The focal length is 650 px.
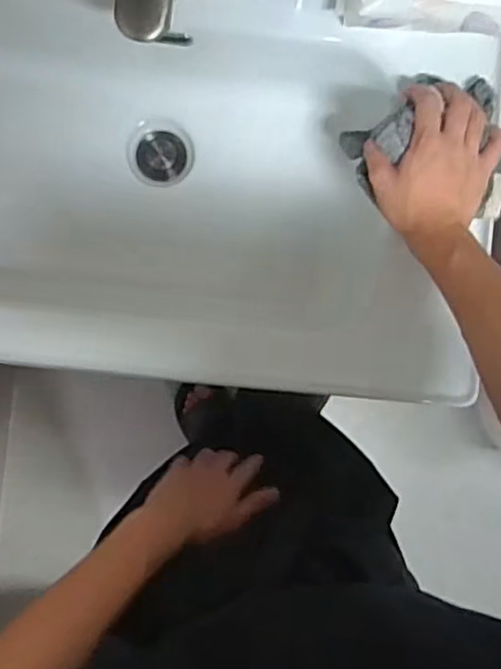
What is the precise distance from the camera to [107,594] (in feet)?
1.666

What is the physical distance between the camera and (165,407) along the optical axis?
146.9 centimetres

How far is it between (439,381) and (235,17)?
453 millimetres

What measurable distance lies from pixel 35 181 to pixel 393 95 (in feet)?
1.325

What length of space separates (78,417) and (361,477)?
2.916 feet

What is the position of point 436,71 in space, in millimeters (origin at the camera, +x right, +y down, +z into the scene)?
(192, -272, 655)

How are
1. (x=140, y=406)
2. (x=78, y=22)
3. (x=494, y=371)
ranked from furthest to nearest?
(x=140, y=406)
(x=78, y=22)
(x=494, y=371)

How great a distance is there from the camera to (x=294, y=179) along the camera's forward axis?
2.517 ft

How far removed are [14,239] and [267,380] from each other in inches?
12.74

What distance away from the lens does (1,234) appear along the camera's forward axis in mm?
716

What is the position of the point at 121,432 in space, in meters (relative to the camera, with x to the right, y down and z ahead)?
(-0.285, 0.214, 1.446)

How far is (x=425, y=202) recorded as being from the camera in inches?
22.65

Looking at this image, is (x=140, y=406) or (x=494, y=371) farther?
(x=140, y=406)

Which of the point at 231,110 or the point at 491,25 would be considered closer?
the point at 491,25

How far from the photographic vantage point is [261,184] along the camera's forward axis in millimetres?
778

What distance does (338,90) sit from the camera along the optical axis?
718mm

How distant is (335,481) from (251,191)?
1.155 feet

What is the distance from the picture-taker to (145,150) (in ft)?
2.423

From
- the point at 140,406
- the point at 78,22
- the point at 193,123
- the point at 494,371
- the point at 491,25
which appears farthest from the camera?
the point at 140,406

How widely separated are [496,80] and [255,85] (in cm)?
26.7

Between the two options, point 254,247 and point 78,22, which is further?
point 254,247

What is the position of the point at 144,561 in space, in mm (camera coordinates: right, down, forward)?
(-87, 186, 548)

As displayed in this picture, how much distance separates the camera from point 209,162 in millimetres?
774
